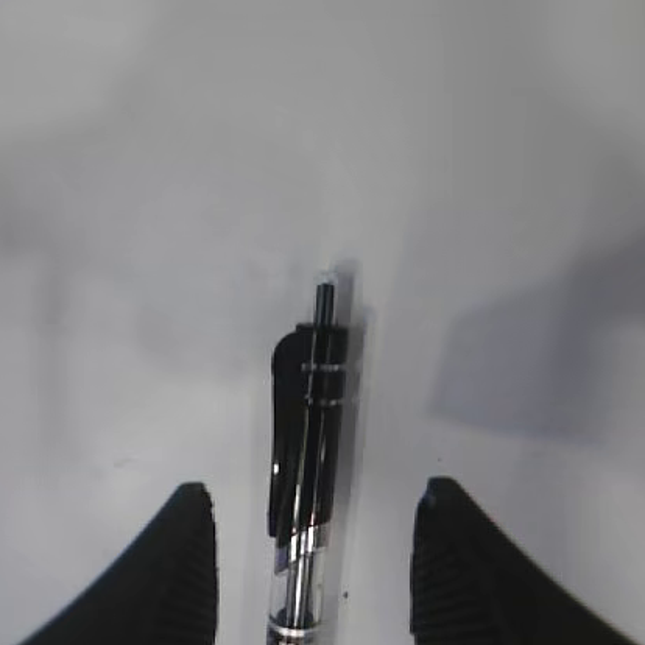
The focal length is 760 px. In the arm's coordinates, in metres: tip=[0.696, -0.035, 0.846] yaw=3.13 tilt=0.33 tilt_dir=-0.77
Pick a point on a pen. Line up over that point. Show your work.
Pen: at (307, 360)
Where the gripper would land: (358, 413)
Error right in the image ≈ -0.009 m
Error up in the image ≈ 0.014 m
Image right, in the arm's axes = (cos(yaw), sin(yaw)) = (cos(3.13), sin(3.13)) = (-1.000, 0.012)
Image up, in the arm's axes = (-sin(yaw), cos(yaw)) = (-0.012, -1.000)
Move = error right * image right + error up * image up = -0.009 * (-1.000, 0.012) + 0.014 * (-0.012, -1.000) = (0.009, -0.014) m
New position = tip + move = (0.696, -0.035) + (0.009, -0.014) = (0.705, -0.049) m
Distance to move = sqrt(0.009^2 + (-0.014)^2) = 0.017 m
Lined up before the move (within 0.02 m)? 0.017 < 0.02, so yes
